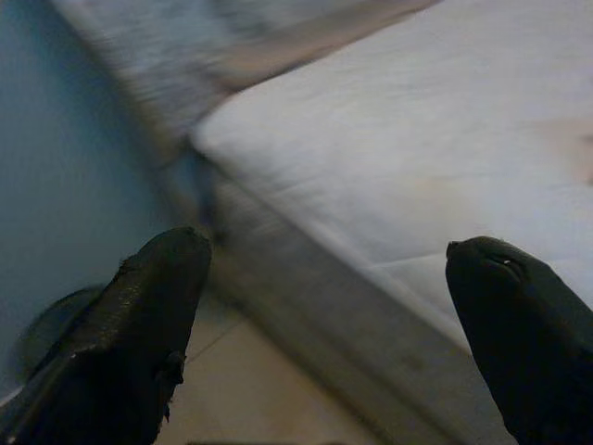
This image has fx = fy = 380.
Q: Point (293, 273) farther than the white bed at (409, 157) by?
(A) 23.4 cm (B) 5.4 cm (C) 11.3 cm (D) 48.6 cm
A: C
